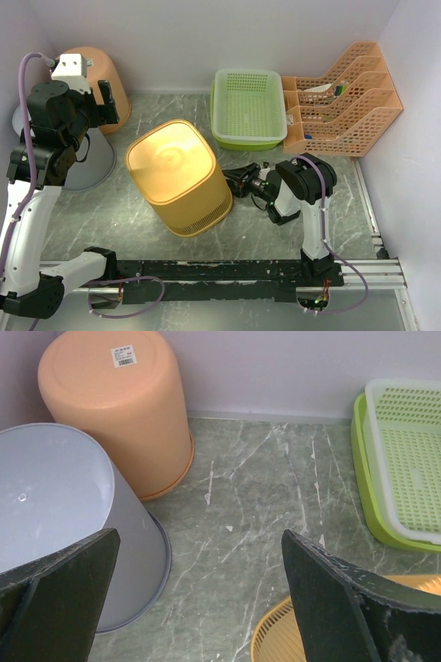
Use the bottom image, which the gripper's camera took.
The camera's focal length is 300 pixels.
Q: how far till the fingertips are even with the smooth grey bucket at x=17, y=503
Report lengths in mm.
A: Looks like 107 mm.
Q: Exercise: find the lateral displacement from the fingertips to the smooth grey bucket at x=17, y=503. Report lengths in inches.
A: From here, 7.8 in to the left.
